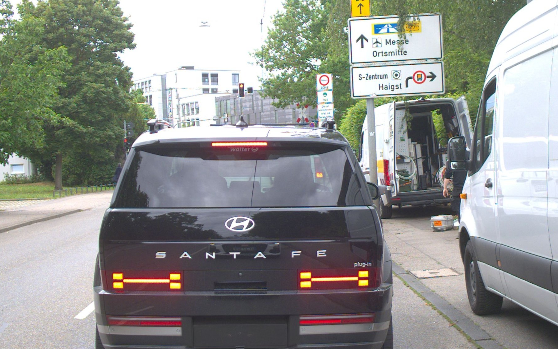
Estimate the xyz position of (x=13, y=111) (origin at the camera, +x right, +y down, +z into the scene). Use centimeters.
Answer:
(-884, -209, 3545)

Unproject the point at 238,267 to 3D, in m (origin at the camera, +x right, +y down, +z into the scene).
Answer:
(-0.23, 0.51, 5.94)

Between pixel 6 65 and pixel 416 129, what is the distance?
17.4 metres

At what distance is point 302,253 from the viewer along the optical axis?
19.8 feet

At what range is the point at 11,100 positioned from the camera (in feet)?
117

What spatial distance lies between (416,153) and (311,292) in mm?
17531

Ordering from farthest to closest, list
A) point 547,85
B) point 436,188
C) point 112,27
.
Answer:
1. point 112,27
2. point 436,188
3. point 547,85

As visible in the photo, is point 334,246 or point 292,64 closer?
point 334,246

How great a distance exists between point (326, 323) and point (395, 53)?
17343mm

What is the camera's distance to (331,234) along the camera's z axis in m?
6.03

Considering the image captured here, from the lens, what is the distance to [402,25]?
74.8ft

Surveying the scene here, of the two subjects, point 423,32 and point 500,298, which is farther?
point 423,32

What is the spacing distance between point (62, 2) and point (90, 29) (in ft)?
9.50

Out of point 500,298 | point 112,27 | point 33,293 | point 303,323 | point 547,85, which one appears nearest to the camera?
point 303,323

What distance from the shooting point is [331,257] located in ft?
20.1

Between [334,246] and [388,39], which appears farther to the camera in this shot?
[388,39]

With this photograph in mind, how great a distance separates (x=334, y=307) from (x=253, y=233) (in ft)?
2.04

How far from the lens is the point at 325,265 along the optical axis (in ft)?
20.0

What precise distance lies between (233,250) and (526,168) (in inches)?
102

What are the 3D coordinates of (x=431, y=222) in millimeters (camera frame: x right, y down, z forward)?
(3162, 993, 22180)

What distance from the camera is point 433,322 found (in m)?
9.87

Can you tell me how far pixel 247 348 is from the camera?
6.19 meters

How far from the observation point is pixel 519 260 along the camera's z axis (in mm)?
7945
